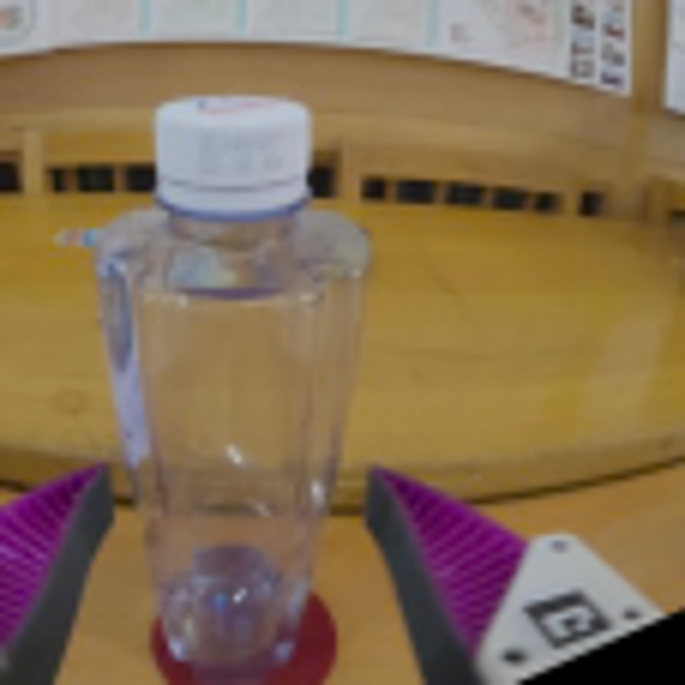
From the look of it, the point at column 195, row 231 is 0.096 m from the camera.
Of the point at column 327, row 681 and the point at column 639, row 357, the one in front from the camera's view is the point at column 327, row 681.
Relative to the camera, the point at column 195, row 357 sits at a depth of 0.101 m.
The distance of the point at column 639, row 357 from the point at column 195, row 357 is about 0.416 m.
